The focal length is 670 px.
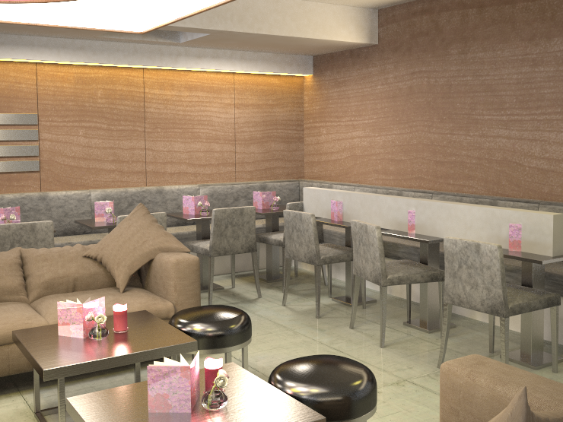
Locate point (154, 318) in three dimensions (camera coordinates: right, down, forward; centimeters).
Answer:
(-64, 54, 344)

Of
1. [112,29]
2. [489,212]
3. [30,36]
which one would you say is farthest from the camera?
[30,36]

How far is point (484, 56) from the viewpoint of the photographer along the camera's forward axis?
516 cm

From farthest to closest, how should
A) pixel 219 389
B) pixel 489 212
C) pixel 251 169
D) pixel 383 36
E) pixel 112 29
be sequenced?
pixel 251 169 → pixel 383 36 → pixel 489 212 → pixel 112 29 → pixel 219 389

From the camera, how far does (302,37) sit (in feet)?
19.1

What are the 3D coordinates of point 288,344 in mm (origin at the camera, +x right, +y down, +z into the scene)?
(48, 849, 4312)

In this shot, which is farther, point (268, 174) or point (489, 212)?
point (268, 174)

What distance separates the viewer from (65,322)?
10.4 ft

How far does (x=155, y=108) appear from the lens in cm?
652

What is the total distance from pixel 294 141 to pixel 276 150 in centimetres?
25

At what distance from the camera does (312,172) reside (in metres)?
7.34

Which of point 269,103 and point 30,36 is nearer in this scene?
point 30,36

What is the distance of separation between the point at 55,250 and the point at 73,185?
7.18ft

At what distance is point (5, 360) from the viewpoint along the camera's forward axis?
3467 millimetres

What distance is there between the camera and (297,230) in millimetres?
5048

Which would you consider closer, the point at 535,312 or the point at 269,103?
the point at 535,312

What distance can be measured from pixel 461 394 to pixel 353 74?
498 centimetres

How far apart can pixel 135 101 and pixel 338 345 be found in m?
3.34

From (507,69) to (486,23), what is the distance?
428mm

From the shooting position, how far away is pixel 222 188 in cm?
677

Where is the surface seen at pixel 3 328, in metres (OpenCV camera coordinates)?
(-1.39, 0.59, 3.46)

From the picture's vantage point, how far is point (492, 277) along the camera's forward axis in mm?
3461

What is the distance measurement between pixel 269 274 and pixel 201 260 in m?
0.73
